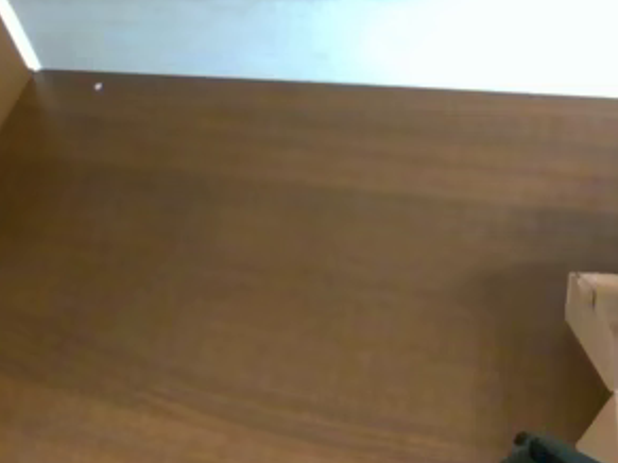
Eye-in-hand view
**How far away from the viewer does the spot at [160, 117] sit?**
around 81 cm

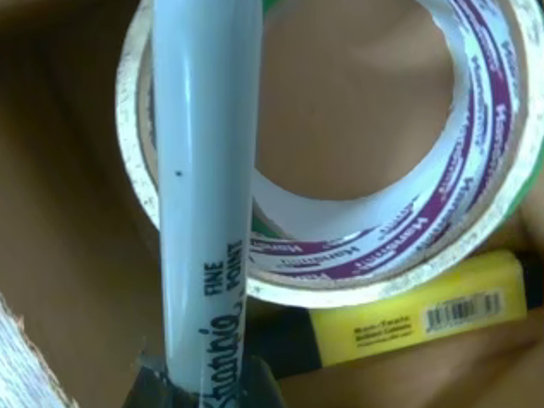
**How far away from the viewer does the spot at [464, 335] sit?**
around 23 cm

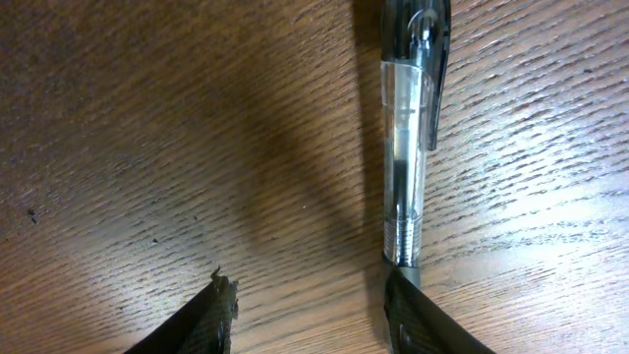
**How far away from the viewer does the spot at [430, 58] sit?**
around 7 cm

